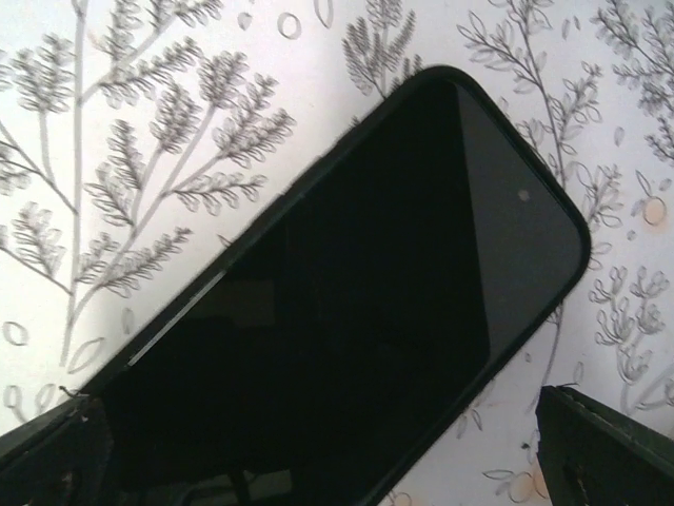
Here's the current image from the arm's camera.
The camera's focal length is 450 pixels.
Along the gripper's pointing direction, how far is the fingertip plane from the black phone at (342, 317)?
0.032 meters.
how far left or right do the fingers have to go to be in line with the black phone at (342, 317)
0.004 meters to the right.
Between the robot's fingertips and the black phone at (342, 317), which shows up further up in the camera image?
The black phone at (342, 317).
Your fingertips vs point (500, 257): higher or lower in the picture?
Lower.
